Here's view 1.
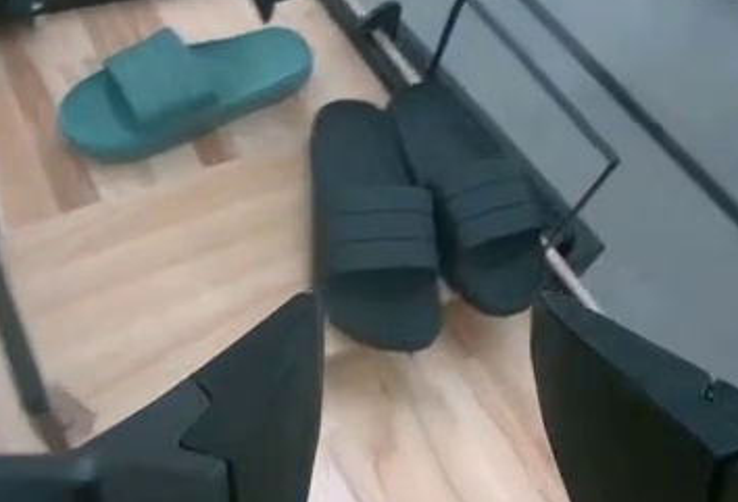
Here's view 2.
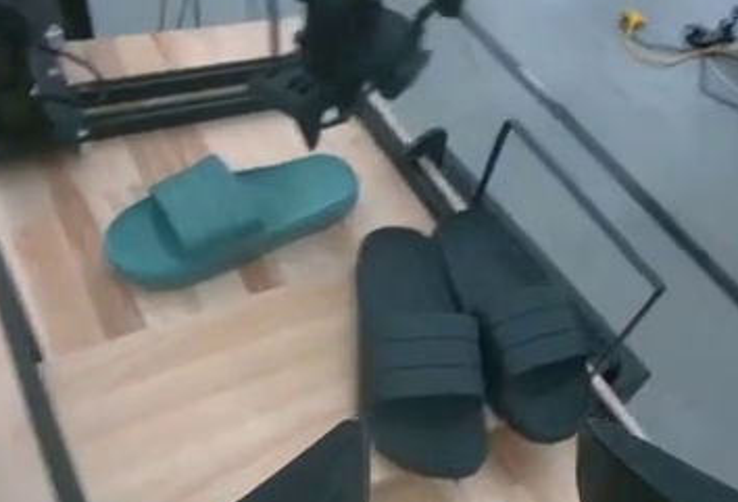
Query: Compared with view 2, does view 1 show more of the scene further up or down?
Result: down
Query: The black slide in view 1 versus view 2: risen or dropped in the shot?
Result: risen
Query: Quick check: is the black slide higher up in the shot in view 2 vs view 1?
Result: no
